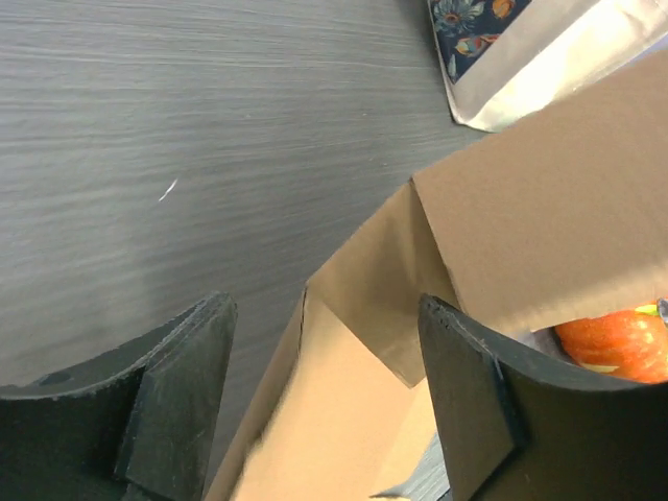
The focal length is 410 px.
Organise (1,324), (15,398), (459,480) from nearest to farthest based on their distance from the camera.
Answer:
1. (15,398)
2. (459,480)
3. (1,324)

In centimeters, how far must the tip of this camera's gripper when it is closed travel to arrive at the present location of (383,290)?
2.9

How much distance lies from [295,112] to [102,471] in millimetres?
410

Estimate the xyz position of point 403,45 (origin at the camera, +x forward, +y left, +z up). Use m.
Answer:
(0.561, -0.094, 0.286)

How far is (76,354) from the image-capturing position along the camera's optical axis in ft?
0.92

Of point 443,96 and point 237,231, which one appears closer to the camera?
point 237,231

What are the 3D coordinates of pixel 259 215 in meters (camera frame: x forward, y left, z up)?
(0.383, 0.071, 0.035)

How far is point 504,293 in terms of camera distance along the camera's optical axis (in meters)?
0.14

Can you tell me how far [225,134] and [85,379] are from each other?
34.1 cm

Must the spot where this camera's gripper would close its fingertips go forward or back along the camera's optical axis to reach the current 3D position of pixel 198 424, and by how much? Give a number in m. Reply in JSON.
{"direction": "back", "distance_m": 0.039}

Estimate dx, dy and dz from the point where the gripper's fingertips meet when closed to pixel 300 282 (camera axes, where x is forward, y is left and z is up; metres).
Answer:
(0.245, 0.030, -0.010)

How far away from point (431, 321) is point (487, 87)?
1.711 ft

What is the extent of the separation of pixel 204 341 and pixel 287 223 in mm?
289

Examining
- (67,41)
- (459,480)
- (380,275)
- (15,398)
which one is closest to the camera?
(15,398)

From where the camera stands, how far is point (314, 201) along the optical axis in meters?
0.42

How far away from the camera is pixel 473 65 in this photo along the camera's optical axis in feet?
1.83

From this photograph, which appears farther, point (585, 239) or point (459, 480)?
point (585, 239)

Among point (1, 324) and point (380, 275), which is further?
point (1, 324)

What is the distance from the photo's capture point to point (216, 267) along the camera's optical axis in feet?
1.15

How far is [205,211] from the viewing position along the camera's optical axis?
0.35 m

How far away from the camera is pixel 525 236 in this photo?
0.453 feet

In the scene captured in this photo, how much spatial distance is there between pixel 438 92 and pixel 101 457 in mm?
614

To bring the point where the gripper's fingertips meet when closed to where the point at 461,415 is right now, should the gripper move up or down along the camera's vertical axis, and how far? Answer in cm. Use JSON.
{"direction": "down", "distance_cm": 2.3}

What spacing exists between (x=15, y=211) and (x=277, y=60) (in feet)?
0.93

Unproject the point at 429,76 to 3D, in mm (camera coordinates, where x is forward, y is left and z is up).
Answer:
(581, -135, 251)

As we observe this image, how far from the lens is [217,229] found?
0.36 metres

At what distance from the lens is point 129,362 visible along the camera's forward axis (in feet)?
0.27
